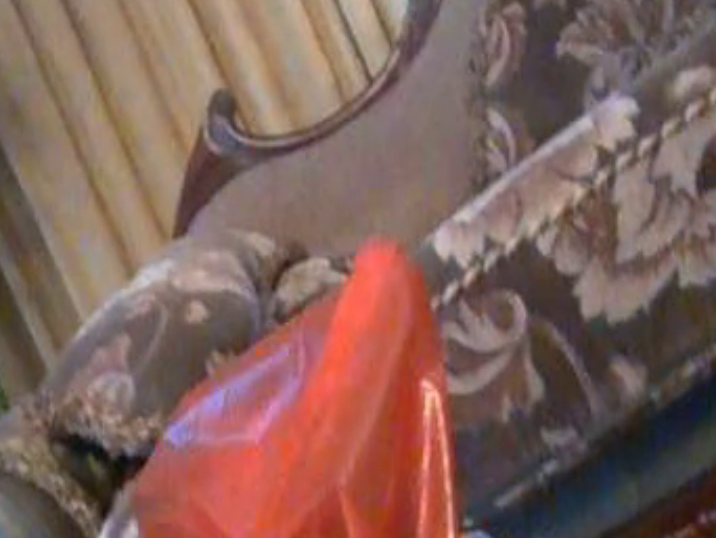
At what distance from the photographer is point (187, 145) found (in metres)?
2.395

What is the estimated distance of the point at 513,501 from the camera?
2.236ft

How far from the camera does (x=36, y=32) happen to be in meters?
2.419

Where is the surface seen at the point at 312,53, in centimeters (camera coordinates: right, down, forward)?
(-15.0, -53.7, 228.9)

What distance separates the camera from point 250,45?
2.314 m

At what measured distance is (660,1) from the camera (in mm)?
1194

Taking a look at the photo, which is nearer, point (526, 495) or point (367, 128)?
point (526, 495)

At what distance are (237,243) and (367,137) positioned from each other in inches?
15.38

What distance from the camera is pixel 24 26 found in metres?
2.424

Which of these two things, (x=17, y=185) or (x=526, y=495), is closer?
(x=526, y=495)

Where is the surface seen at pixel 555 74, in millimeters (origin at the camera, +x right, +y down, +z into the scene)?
(359, -264, 1240)

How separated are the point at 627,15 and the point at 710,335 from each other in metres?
0.707

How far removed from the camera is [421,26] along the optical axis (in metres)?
1.668

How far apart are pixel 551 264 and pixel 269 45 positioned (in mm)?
1798

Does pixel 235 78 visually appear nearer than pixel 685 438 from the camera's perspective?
No

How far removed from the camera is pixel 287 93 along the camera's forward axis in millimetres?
2332

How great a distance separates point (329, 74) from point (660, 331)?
1.770 metres

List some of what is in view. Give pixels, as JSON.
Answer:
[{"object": "film", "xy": [292, 459]}]
